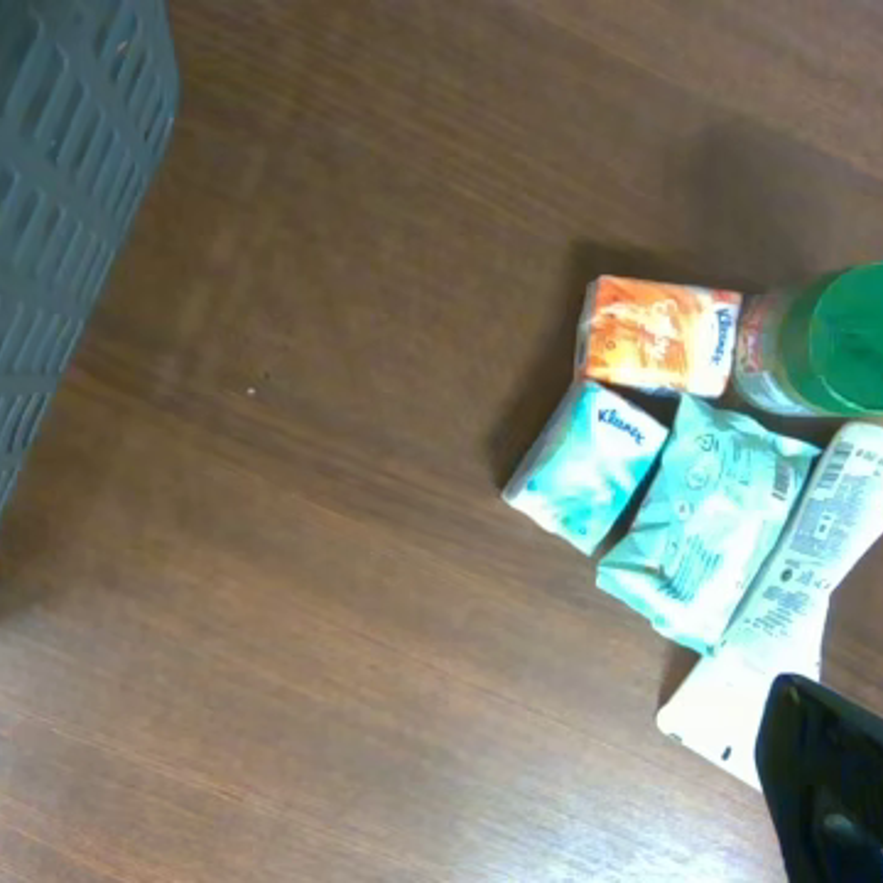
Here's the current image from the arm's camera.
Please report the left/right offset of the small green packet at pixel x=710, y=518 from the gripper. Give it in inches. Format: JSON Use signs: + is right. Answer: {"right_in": 6.4}
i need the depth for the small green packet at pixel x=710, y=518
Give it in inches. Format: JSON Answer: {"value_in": 15.1}
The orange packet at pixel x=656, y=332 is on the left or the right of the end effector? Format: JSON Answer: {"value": "right"}
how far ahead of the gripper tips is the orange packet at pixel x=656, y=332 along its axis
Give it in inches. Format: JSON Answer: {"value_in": 12.2}
